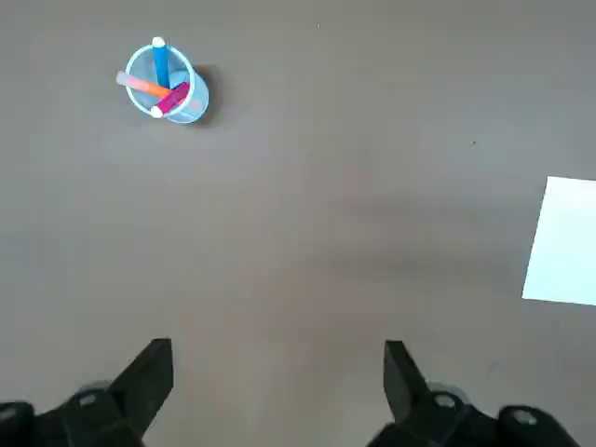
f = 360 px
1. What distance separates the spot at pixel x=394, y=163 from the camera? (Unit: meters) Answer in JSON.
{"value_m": 0.581}
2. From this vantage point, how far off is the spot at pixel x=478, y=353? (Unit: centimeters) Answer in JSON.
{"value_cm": 64.1}
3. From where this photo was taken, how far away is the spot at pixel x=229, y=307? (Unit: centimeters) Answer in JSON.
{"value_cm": 62.8}
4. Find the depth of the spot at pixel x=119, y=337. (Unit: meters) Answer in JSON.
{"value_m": 0.638}
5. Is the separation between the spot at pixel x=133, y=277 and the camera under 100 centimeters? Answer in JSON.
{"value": true}
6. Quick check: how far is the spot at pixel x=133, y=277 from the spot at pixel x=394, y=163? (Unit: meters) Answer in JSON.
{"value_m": 0.478}
